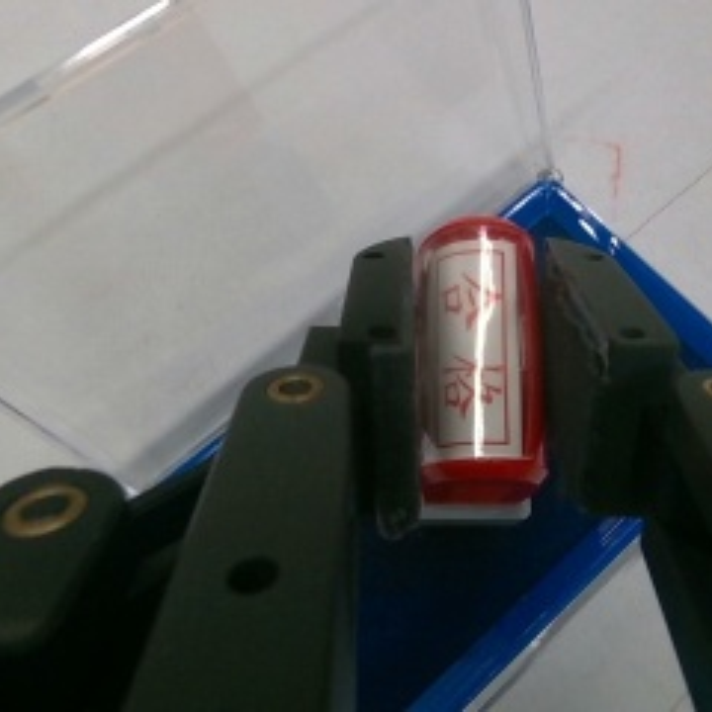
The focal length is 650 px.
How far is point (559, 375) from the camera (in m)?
0.10
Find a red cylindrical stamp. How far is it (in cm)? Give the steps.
Location: (479, 357)
Edge pixels: (474, 217), (483, 514)
Size in pixels = sqrt((483 - 474)**2 + (514 - 217)**2) = 297 px
Physical size ~ 5.0 cm
Depth = focal length * physical size / size in pixels = 650 * 5.0 / 297 = 10.9 cm
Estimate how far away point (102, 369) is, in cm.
17.8
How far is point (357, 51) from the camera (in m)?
0.21
